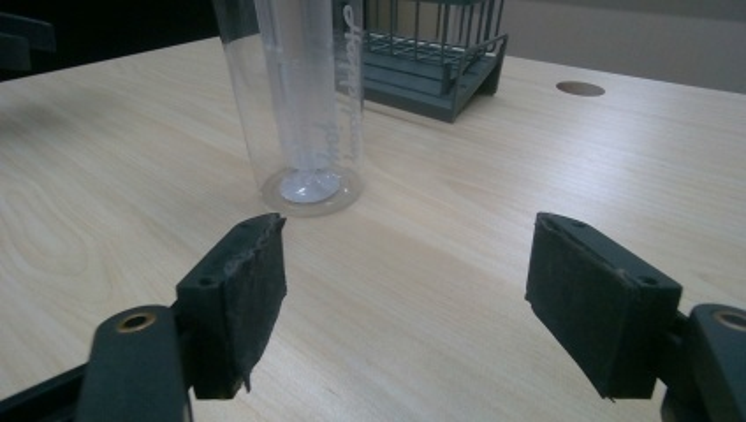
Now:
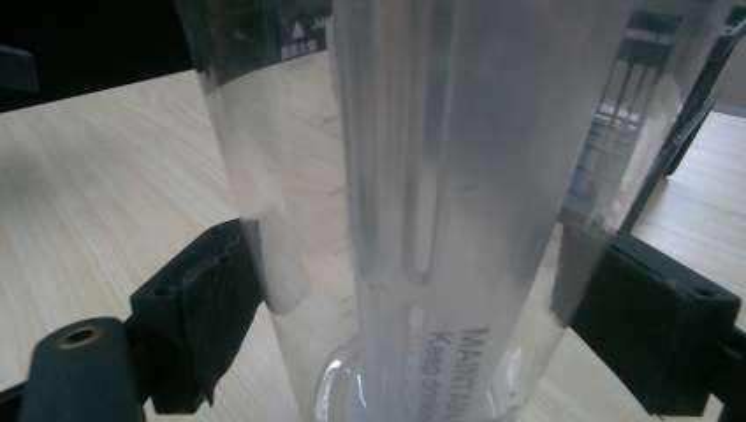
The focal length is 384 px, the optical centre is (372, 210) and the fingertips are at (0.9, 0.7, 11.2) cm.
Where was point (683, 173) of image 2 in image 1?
[501, 92]
